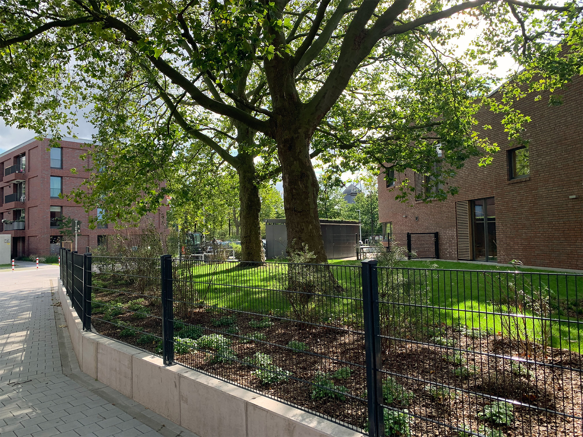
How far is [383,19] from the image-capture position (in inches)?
322

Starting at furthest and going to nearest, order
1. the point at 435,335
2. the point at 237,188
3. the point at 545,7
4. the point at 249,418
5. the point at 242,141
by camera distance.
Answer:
1. the point at 237,188
2. the point at 242,141
3. the point at 545,7
4. the point at 249,418
5. the point at 435,335

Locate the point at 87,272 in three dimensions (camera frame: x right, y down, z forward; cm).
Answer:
(-337, 90, 664)

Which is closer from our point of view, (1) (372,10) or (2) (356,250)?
(1) (372,10)

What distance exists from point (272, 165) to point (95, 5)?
8859 millimetres

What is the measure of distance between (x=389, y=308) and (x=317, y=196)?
5916mm

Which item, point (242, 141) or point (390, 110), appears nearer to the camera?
point (390, 110)

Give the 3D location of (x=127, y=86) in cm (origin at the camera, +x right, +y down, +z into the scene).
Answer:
(-486, -393, 1195)

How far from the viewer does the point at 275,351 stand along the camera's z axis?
3.71 metres

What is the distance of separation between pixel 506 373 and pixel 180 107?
1532 cm

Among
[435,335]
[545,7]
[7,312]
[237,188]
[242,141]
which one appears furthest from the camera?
[237,188]

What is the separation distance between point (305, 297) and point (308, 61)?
855cm

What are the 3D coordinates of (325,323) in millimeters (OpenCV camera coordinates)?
(287, 885, 3402)

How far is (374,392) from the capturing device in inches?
109

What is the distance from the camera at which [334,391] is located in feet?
10.1

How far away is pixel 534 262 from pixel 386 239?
12.1 m

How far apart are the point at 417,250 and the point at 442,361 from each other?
65.1 ft

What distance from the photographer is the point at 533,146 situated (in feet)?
51.1

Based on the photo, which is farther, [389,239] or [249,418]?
[389,239]

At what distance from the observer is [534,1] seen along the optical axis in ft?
30.3

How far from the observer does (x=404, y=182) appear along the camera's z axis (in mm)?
13219

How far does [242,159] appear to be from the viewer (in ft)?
51.7

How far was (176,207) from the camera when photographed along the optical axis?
57.0 feet
